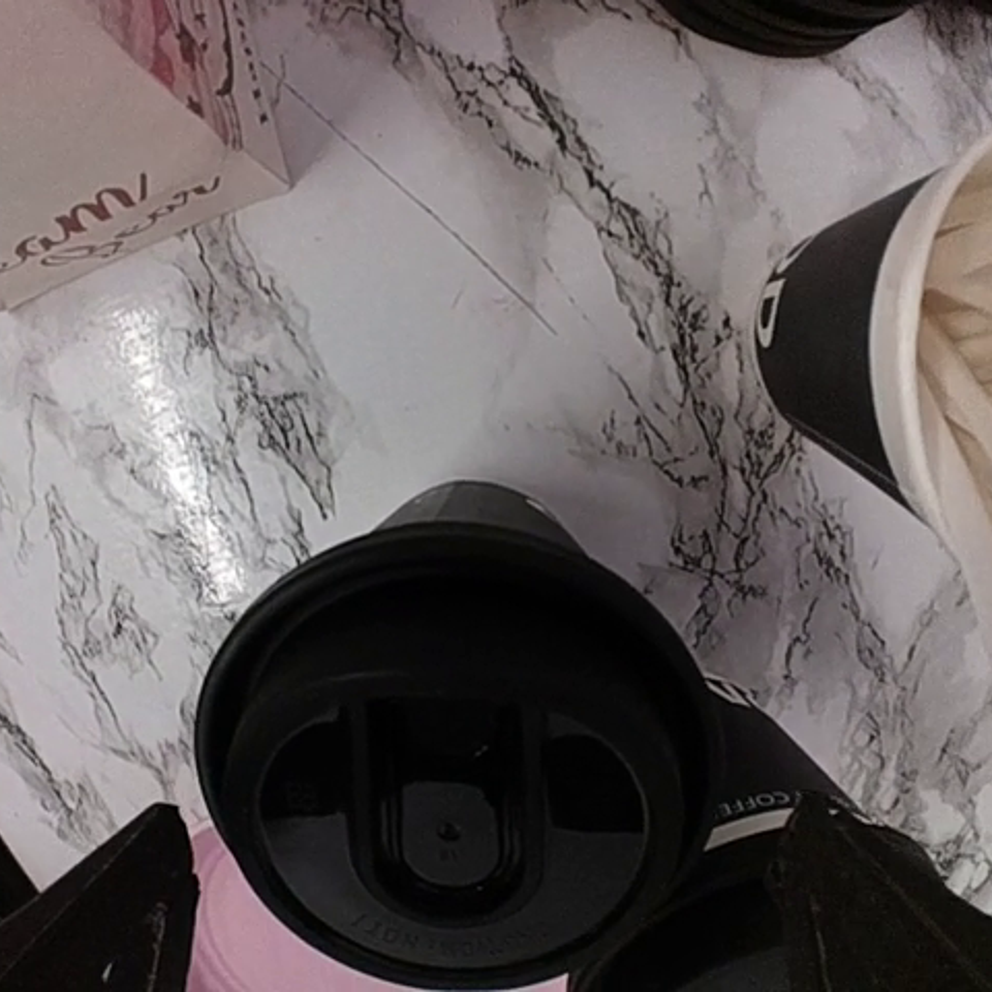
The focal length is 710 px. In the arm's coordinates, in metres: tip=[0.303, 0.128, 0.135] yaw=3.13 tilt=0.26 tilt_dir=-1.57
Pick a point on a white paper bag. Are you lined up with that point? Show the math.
White paper bag: at (27, 143)
Going straight down, the gripper lands at: (488, 834)
Offset right in the picture ≈ -0.080 m
Offset up in the picture ≈ 0.111 m
Picture right, in the arm's axes = (cos(yaw), sin(yaw)) = (cos(3.13), sin(3.13)) = (-1.000, 0.012)
Picture up, in the arm's axes = (-sin(yaw), cos(yaw)) = (-0.012, -1.000)
Move = offset right · picture right + offset up · picture up = -0.080 · (-1.000, 0.012) + 0.111 · (-0.012, -1.000) = (0.079, -0.112) m
Target = tip + move = (0.303, 0.128) + (0.079, -0.112) = (0.382, 0.016) m
Distance to move = √(0.079² + (-0.112)²) = 0.137 m
Lined up (within 0.02 m)? 0.137 ≥ 0.02, so no
